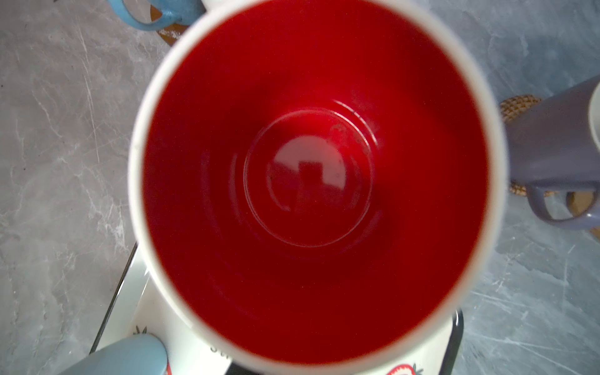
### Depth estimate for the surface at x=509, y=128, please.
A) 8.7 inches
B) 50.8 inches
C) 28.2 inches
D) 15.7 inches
A) 8.7 inches

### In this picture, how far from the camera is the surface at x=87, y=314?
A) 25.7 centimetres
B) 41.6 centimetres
A) 25.7 centimetres

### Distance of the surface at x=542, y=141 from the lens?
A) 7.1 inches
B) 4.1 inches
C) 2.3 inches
A) 7.1 inches

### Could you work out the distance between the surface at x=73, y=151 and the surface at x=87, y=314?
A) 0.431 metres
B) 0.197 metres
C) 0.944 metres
B) 0.197 metres

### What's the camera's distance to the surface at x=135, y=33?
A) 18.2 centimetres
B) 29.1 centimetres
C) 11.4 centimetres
B) 29.1 centimetres

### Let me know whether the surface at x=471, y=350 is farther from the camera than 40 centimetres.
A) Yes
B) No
B) No

